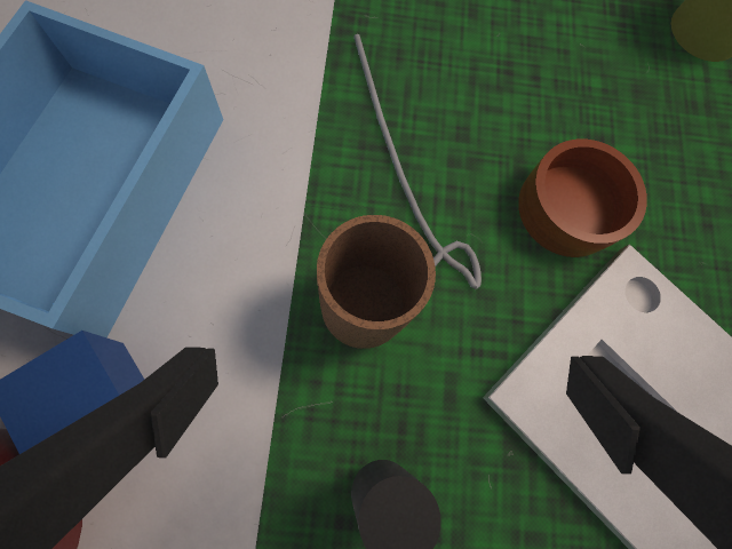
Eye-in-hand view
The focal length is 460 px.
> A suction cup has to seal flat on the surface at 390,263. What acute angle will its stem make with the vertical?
89 deg
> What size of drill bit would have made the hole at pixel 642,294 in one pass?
1.9 centimeters
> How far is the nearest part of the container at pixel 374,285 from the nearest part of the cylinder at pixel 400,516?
5.1 centimeters
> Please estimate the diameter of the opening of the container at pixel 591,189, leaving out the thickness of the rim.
4.9 centimeters
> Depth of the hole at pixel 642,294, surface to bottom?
0.7 centimeters
